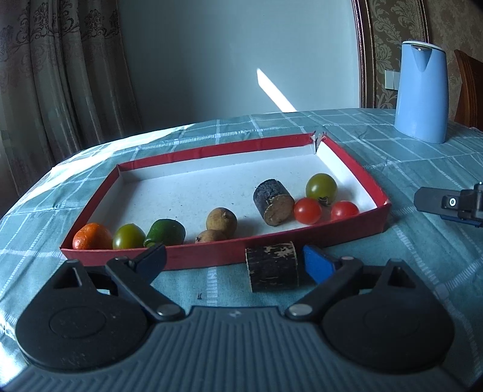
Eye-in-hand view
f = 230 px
Query: Across, is the dark cut cylinder at [274, 202] bigger than 60 mm? (yes/no)
Result: no
Query: The small brown fruit at [220, 219] to the dark cut cylinder at [274, 202], how far?
Result: 50 mm
